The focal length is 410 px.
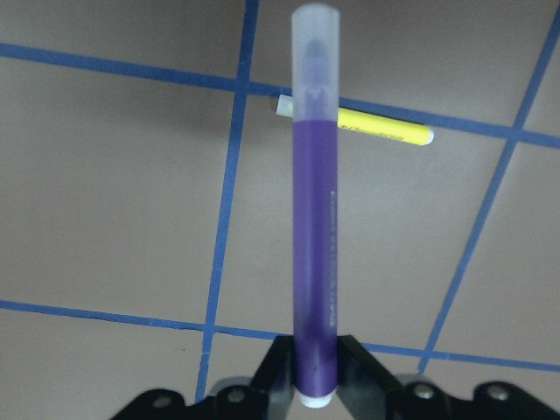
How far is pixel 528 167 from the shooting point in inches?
14.23

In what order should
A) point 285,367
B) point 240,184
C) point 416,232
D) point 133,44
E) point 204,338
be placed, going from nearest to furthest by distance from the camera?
point 285,367 < point 133,44 < point 240,184 < point 416,232 < point 204,338

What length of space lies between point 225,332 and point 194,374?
0.06m

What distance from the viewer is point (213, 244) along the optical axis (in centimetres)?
37.6

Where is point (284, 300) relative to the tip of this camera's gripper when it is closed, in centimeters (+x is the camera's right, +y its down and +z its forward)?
(-1.0, 3.1, 24.3)

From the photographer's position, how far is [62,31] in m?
0.30

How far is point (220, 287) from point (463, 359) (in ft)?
0.90

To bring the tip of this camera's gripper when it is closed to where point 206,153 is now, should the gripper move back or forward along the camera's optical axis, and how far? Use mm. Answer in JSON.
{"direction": "forward", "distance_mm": 184}

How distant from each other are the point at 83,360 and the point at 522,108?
0.48 m

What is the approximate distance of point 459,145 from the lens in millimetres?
351

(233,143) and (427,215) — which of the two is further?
(427,215)

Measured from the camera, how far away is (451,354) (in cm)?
43.7

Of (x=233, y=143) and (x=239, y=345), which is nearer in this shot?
(x=233, y=143)

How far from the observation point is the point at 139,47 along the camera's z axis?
311mm

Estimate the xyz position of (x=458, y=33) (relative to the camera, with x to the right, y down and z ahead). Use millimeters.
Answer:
(138, -139, 317)

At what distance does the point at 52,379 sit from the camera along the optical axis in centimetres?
42.6

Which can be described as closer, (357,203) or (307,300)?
(307,300)

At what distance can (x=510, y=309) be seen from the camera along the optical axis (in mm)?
419

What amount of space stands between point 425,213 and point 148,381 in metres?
0.33

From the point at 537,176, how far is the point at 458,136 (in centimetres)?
8.7

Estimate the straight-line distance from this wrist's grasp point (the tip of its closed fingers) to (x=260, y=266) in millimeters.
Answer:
230

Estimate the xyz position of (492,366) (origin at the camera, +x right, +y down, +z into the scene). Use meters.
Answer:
(0.231, 0.170, 0.446)

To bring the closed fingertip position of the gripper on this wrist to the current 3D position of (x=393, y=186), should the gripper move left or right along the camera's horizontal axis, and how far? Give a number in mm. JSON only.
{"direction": "right", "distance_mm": 87}

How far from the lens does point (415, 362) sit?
17.28 inches

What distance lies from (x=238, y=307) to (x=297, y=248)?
277mm

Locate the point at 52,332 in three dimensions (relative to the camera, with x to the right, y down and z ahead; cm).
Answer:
(-23.0, 12.0, 40.4)

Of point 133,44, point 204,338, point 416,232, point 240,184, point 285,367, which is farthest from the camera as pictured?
point 204,338
